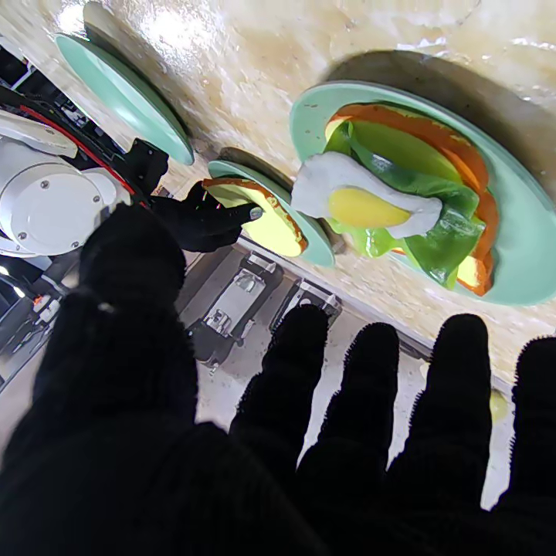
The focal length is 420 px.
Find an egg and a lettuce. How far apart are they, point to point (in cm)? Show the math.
Egg: pixel (360, 204), depth ≈ 21.8 cm
Lettuce: pixel (437, 239), depth ≈ 23.2 cm
Difference in the image plane ≈ 4.7 cm
Depth difference = 23.2 - 21.8 = 1.4 cm
Total distance = √(difference in the image plane² + depth difference²) = √(4.7² + 1.4²) = 4.9 cm
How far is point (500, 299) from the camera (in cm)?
27.2
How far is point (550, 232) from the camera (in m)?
0.189
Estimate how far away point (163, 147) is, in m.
0.526
